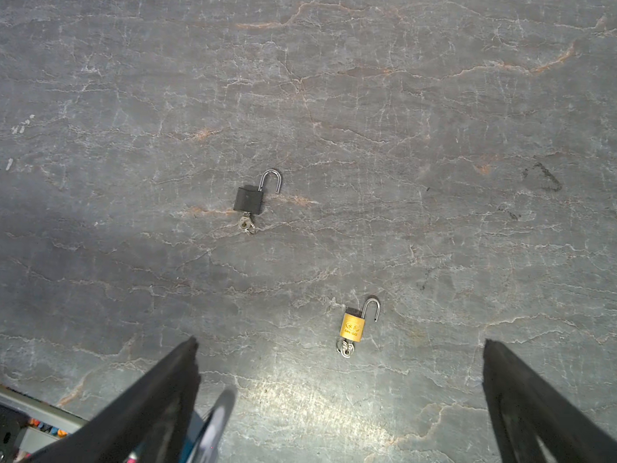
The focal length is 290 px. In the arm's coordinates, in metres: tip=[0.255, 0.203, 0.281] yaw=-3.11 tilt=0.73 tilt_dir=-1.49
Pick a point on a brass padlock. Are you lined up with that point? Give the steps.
Brass padlock: pixel (351, 323)
Where the gripper would land, going straight down: (347, 297)
Error right in the picture: about 0.004 m
Error up in the picture: about -0.025 m
Picture right, in the arm's axes = (cos(yaw), sin(yaw)) = (cos(-3.11), sin(-3.11)) = (-1.000, -0.032)
Picture up, in the arm's axes = (-sin(yaw), cos(yaw)) = (0.032, -1.000)
Move = error right * picture right + error up * picture up = 0.004 * (-1.000, -0.032) + (-0.025) * (0.032, -1.000) = (-0.005, 0.025) m
New position = tip + move = (0.255, 0.203) + (-0.005, 0.025) = (0.250, 0.228) m
Distance to move = sqrt((-0.005)^2 + 0.025^2) = 0.025 m
Lined up (within 0.02 m)? 0.025 >= 0.02, so no
